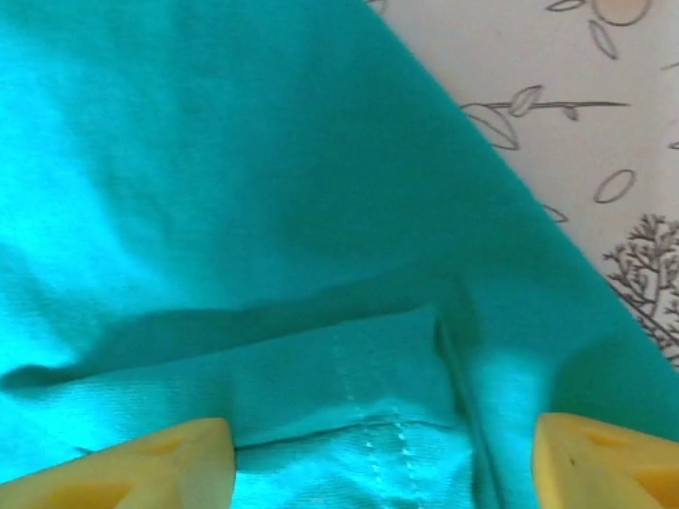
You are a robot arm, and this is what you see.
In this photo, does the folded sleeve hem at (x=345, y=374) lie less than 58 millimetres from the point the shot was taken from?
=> No
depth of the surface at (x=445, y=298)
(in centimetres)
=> ~9.6 centimetres
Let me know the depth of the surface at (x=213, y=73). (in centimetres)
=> ~9.3 centimetres
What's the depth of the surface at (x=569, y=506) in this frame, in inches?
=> ~3.1 inches
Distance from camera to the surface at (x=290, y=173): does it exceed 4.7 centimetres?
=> Yes
